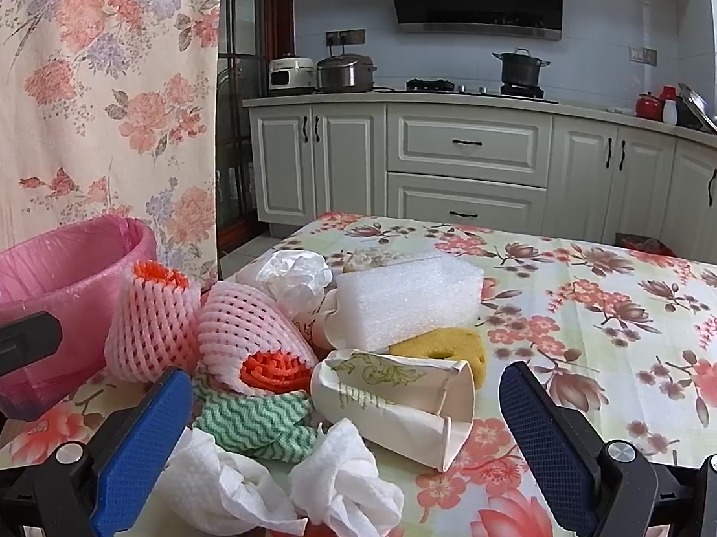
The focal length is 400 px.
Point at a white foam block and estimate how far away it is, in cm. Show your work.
Location: (394, 303)
Edge pixels: (400, 263), (414, 336)
Size in pixels = sqrt((414 - 400)**2 + (336 - 263)**2) = 74 px
Physical size ~ 5.1 cm
Depth = focal length * physical size / size in pixels = 400 * 5.1 / 74 = 27.6 cm
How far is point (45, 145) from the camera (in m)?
0.437
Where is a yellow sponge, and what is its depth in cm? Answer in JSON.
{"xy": [443, 344], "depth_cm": 26.6}
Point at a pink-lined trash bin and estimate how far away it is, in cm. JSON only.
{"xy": [66, 271], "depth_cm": 43.2}
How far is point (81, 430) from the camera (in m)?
0.227
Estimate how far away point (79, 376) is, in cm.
28.1
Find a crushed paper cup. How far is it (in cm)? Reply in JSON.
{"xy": [411, 405], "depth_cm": 23.6}
